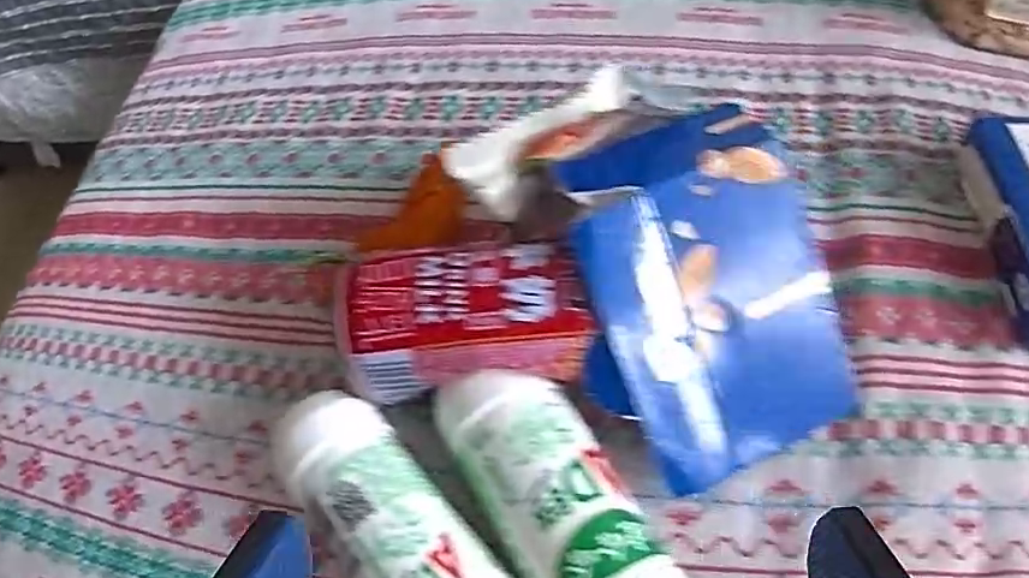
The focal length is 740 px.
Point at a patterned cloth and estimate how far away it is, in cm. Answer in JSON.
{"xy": [1013, 477], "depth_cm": 20.2}
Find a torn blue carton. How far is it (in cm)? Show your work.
Position in the image: (700, 266)
Endpoints: (647, 130), (745, 467)
Apparent span = √((745 - 647)² + (467 - 130)²) = 351 px
Actual span ≈ 10.3 cm
Distance = focal length × actual span / apparent span = 740 × 10.3 / 351 = 21.7 cm
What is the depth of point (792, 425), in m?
0.216
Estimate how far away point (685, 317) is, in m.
0.204
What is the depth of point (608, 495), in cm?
19.0
